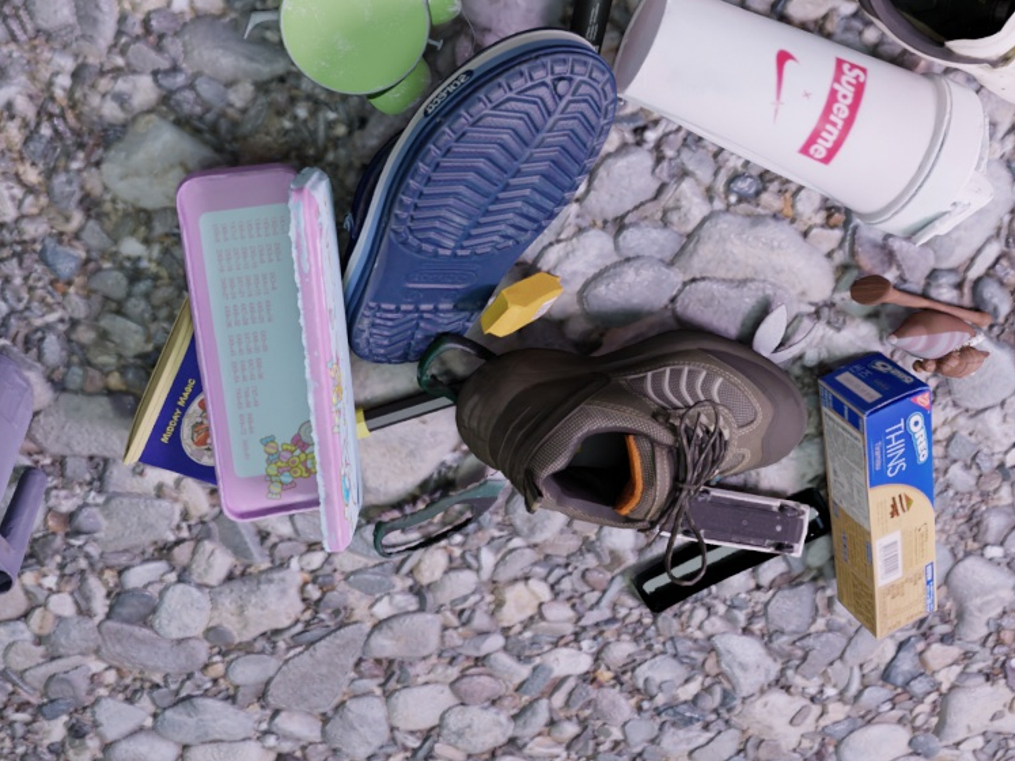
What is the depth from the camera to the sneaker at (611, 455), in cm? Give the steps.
Edge pixels: (455, 406), (804, 435)
Actual span across the line of sight ~ 20.9 cm
Span in pixels = sqrt((804 - 455)**2 + (435 - 406)**2) = 350 px
Focal length ~ 1250 px
Depth = focal length * actual span / span in pixels = 1250 * 20.9 / 350 = 74.6 cm
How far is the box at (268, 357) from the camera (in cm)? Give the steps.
Edge pixels: (283, 166), (327, 551)
Actual span across the line of sight ~ 21.6 cm
Span in pixels = sqrt((327 - 283)**2 + (551 - 166)**2) = 388 px
Depth = focal length * actual span / span in pixels = 1250 * 21.6 / 388 = 69.6 cm
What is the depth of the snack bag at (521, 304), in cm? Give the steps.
Edge pixels: (480, 324), (561, 283)
Actual span across the line of sight ~ 5.5 cm
Span in pixels = sqrt((561 - 480)**2 + (324 - 283)**2) = 91 px
Depth = focal length * actual span / span in pixels = 1250 * 5.5 / 91 = 75.5 cm
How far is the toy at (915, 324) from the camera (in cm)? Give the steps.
Edge pixels: (850, 286), (984, 332)
Actual span across the line of sight ~ 9.3 cm
Span in pixels = sqrt((984 - 850)**2 + (332 - 286)**2) = 142 px
Depth = focal length * actual span / span in pixels = 1250 * 9.3 / 142 = 81.9 cm
